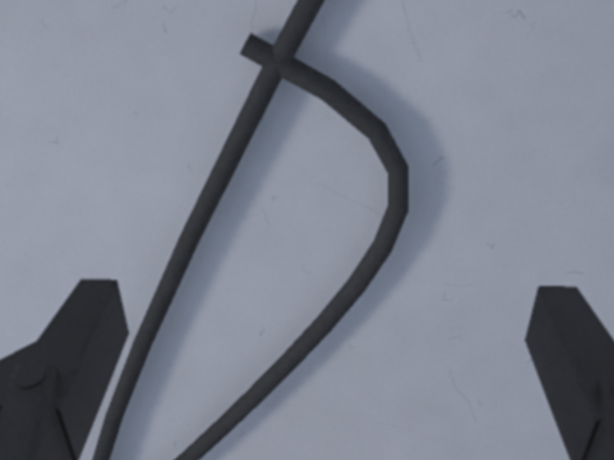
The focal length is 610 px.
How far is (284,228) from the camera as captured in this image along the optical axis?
183 millimetres

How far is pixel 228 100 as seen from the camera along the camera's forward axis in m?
0.165

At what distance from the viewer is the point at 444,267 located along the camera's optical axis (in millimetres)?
186

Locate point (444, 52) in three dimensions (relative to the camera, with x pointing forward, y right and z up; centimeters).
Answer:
(15.6, 3.6, 4.6)

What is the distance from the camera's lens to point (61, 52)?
0.162 meters

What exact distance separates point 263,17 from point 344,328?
10.1cm

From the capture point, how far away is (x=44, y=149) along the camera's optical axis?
0.176 metres

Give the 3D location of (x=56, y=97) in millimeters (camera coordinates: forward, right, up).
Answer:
(168, -70, 37)

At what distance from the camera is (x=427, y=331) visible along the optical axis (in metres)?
0.198

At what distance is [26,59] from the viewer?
0.163 m

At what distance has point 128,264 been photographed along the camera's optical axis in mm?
193

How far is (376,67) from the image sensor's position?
0.158m

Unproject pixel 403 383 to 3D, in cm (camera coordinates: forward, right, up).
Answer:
(20.9, 3.3, -5.2)
